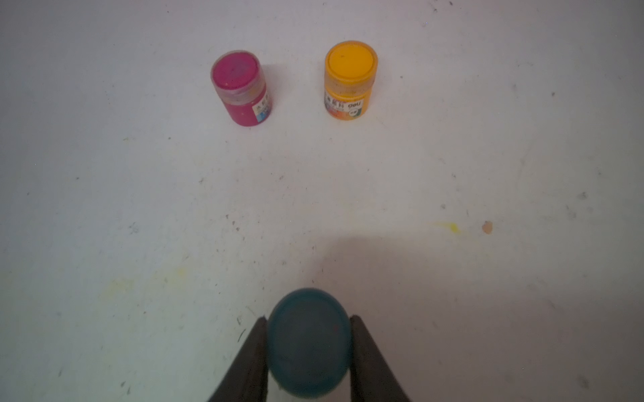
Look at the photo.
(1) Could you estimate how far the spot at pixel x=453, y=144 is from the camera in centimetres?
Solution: about 15.3 cm
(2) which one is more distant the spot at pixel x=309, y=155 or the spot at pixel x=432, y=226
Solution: the spot at pixel x=309, y=155
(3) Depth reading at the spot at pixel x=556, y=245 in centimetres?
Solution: about 12.8 cm
